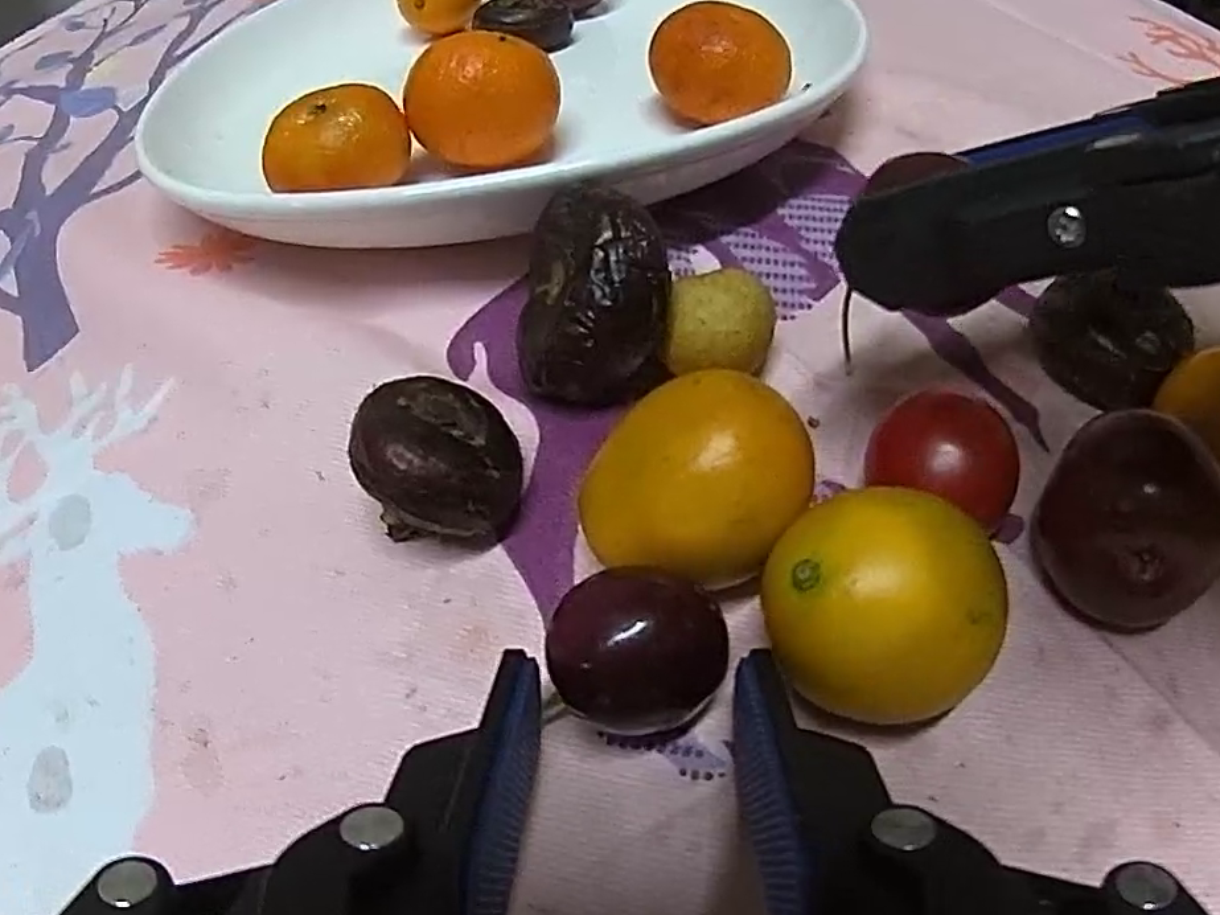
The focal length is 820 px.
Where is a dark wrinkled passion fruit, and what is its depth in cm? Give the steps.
Location: (435, 450)
Edges: (349, 454), (522, 465)
Apparent size = sqrt((522 - 349)^2 + (465 - 454)^2) = 173 px
True size ≈ 3.2 cm
Distance = focal length * true size / apparent size = 820 * 3.2 / 173 = 15.2 cm
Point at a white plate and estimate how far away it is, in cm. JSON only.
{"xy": [332, 32], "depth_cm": 30.0}
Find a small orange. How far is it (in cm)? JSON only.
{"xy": [480, 91], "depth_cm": 19.9}
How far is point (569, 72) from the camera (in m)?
0.272
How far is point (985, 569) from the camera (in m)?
0.111
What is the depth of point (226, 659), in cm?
14.0
